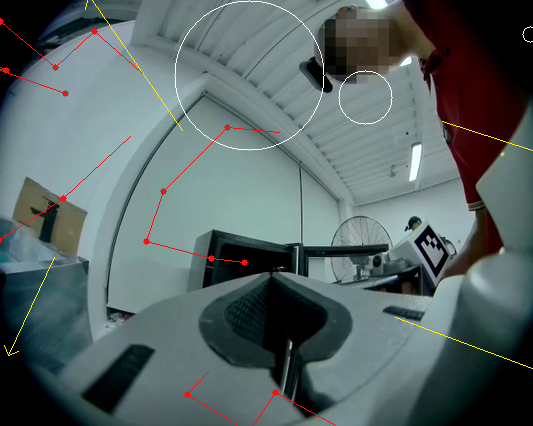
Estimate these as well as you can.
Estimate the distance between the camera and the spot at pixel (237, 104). 4.4 ft
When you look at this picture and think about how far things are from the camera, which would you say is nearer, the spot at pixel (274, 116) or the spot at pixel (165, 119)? the spot at pixel (165, 119)
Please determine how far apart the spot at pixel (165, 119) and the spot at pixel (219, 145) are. 1.9 ft
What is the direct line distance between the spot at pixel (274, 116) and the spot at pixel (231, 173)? 3.8 ft
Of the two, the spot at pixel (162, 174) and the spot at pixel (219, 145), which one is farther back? the spot at pixel (219, 145)
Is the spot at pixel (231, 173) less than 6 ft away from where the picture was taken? yes
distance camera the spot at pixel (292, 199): 6.0 ft
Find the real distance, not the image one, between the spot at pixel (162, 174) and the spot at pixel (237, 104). 4.4 ft
